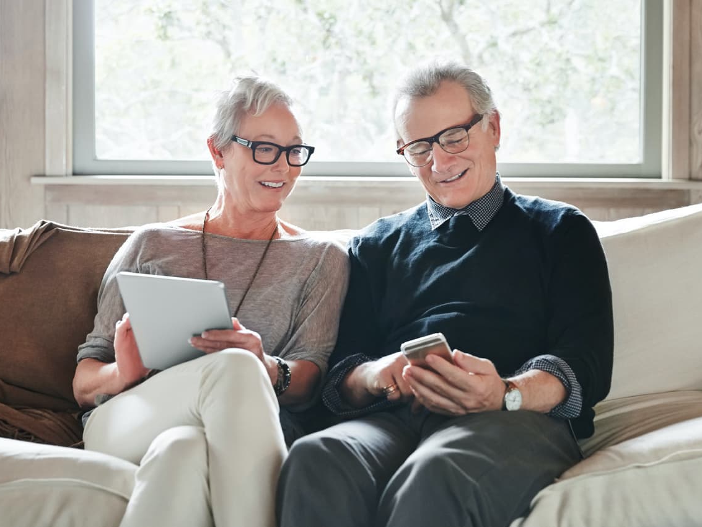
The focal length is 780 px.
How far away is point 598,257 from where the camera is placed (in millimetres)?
1588

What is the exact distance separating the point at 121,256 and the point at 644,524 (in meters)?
1.25

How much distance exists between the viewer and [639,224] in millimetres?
1874

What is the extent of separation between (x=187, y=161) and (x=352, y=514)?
5.69 ft

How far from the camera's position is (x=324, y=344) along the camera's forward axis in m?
1.71

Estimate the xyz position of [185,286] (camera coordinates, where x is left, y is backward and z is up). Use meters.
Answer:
(0.28, -1.33, -0.04)

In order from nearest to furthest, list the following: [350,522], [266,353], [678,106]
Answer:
[350,522], [266,353], [678,106]

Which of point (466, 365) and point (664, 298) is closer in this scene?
point (466, 365)

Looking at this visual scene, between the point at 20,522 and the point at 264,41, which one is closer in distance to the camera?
the point at 20,522

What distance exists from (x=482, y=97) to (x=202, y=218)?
0.73m

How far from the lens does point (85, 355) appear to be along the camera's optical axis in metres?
1.70

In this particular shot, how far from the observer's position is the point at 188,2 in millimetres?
2652

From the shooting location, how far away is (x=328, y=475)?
1224mm

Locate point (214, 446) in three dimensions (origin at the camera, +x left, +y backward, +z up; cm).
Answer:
(22, -127, -30)

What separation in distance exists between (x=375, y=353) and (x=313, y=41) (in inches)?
52.1

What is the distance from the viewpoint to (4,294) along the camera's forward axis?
188 centimetres

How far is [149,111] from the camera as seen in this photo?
8.87ft

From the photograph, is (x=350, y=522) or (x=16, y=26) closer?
(x=350, y=522)

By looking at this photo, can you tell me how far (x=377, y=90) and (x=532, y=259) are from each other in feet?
4.02

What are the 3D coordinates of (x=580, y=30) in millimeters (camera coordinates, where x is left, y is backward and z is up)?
(-774, -2635, 786)

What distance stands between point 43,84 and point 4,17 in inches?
9.7

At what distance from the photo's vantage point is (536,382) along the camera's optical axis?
142cm

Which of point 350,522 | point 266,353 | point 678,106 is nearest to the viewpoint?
point 350,522
